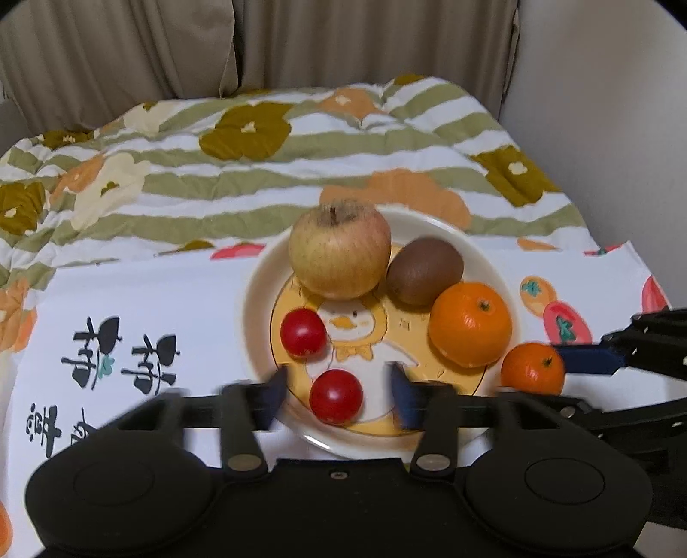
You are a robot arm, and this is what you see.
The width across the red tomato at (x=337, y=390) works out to 3.1 cm.
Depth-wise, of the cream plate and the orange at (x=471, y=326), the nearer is the orange.
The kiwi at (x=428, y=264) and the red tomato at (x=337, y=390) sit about 10.9 cm from each other.
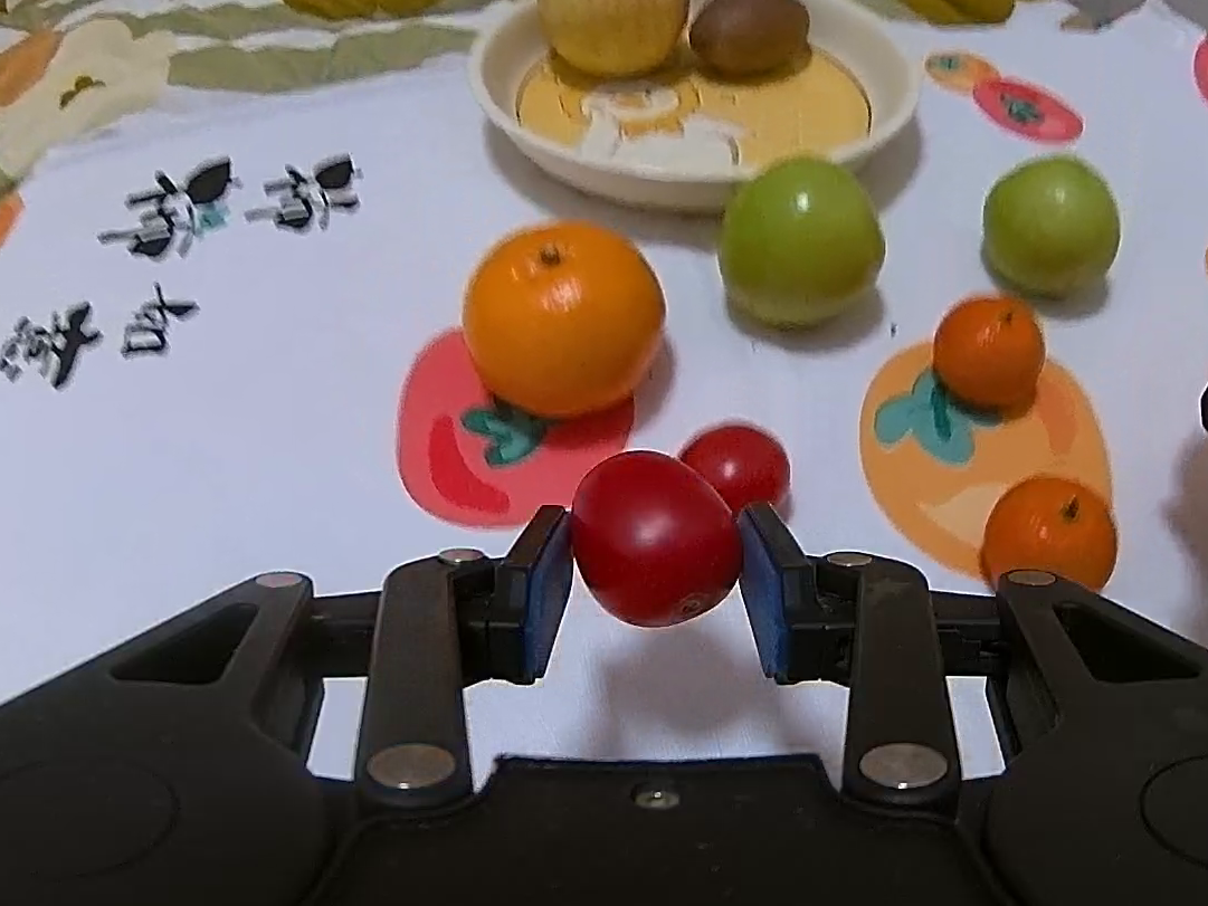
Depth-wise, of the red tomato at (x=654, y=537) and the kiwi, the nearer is the red tomato.
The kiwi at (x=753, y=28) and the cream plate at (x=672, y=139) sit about 7.2 cm from each other.
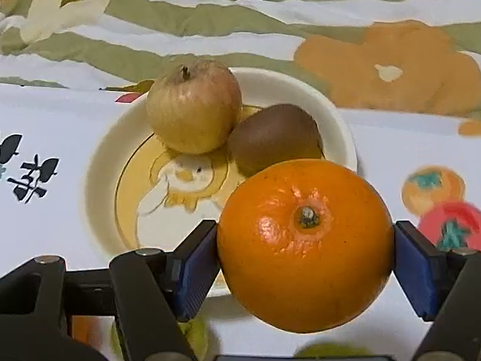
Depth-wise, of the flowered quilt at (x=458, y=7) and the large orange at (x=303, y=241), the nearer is the large orange.
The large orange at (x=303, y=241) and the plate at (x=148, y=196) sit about 24.6 cm from each other.
